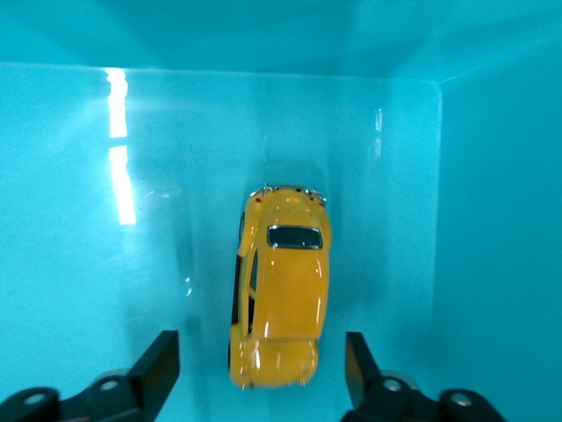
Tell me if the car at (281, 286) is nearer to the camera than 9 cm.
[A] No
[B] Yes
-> A
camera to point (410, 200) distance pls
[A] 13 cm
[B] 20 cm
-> B
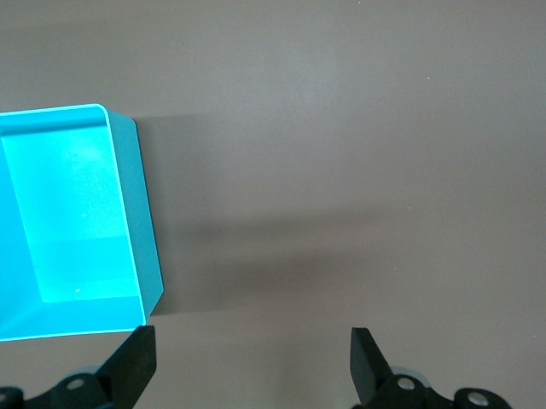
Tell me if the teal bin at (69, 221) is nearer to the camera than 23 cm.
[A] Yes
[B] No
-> B
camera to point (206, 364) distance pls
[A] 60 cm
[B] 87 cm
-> A
